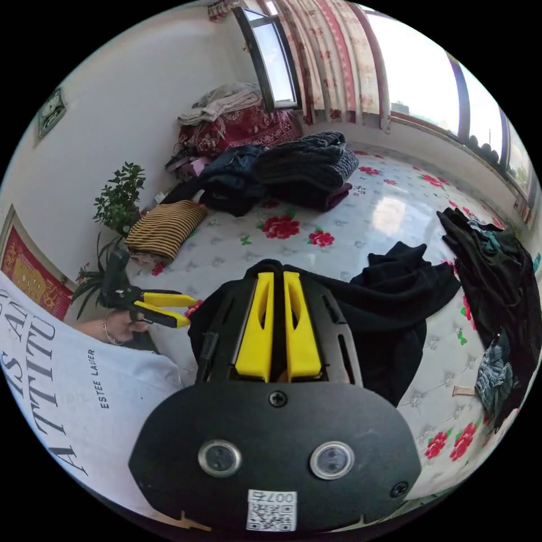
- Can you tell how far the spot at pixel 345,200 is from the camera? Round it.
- 32 in
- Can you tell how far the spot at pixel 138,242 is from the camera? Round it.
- 30 in
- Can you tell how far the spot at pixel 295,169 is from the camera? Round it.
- 24 in
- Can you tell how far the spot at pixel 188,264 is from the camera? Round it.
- 29 in
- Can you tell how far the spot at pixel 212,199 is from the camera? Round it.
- 38 in
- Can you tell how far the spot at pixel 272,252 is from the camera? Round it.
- 27 in
